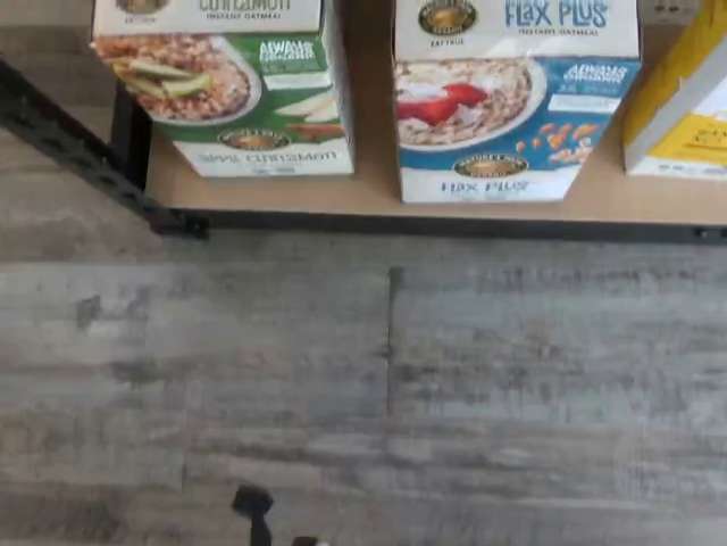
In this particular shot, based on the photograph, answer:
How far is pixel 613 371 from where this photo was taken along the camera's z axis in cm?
59.0

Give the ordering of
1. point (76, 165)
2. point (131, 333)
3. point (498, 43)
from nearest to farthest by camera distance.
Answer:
point (498, 43), point (76, 165), point (131, 333)

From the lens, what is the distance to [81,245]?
647 mm

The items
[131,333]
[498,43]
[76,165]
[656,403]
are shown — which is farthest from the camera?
[131,333]

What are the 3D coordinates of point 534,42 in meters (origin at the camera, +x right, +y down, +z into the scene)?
(0.080, -0.121, 0.344)

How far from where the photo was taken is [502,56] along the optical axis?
1.131ft

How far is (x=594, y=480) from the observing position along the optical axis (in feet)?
1.895

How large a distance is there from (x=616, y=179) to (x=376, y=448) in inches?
11.73

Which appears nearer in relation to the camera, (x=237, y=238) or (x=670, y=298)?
(x=670, y=298)

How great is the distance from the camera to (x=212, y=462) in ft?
1.990

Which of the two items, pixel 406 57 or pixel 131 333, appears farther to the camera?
pixel 131 333

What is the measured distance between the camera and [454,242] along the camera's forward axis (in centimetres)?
61.9

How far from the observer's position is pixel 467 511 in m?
0.582

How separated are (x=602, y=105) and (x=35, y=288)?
524mm

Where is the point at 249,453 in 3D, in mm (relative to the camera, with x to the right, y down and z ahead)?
(-109, 147, 605)

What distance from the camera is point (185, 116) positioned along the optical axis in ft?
1.449

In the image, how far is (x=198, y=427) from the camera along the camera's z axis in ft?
2.008

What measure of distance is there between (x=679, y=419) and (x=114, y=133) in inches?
20.07

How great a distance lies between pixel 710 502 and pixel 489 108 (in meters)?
0.392

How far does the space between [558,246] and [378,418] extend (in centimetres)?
22.0

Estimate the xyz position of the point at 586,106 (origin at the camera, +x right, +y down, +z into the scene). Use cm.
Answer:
(11.9, -10.0, 38.5)

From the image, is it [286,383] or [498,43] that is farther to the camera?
[286,383]

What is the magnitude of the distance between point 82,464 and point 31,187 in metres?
0.266
